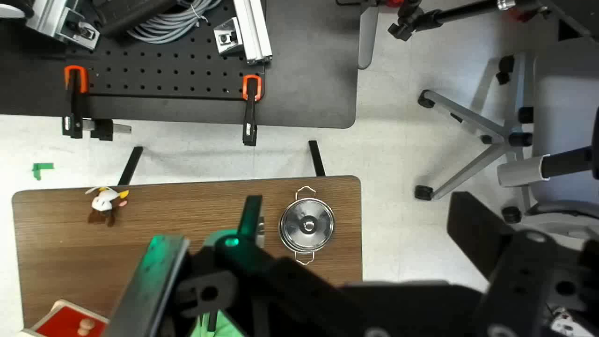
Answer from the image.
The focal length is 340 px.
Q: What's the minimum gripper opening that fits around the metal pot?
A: About 9.4 centimetres
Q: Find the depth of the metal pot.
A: About 60.6 centimetres
